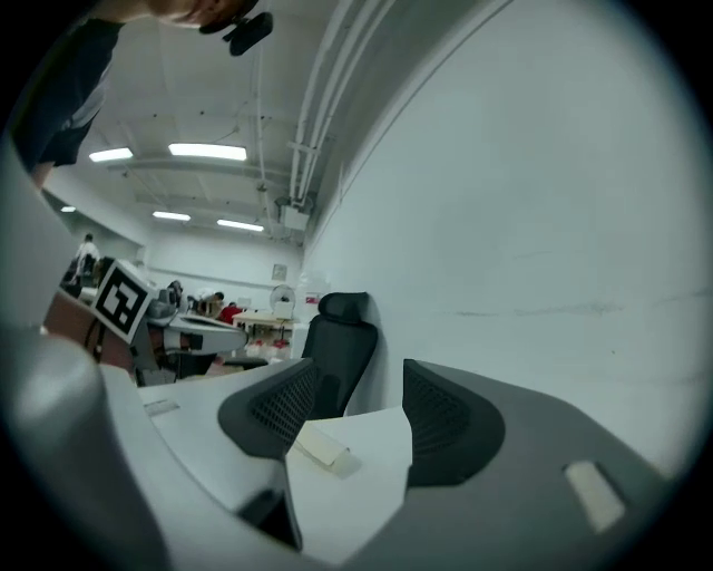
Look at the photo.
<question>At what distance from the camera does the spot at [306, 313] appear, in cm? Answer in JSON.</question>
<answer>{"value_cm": 150.5}</answer>
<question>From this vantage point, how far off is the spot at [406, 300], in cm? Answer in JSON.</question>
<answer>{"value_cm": 58.5}</answer>
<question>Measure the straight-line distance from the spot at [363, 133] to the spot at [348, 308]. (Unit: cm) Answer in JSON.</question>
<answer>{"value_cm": 165.7}</answer>
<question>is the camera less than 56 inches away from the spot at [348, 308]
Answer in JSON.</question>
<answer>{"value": true}</answer>
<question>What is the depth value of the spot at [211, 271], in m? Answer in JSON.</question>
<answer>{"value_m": 4.191}</answer>
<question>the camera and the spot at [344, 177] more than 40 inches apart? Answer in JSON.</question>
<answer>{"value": true}</answer>
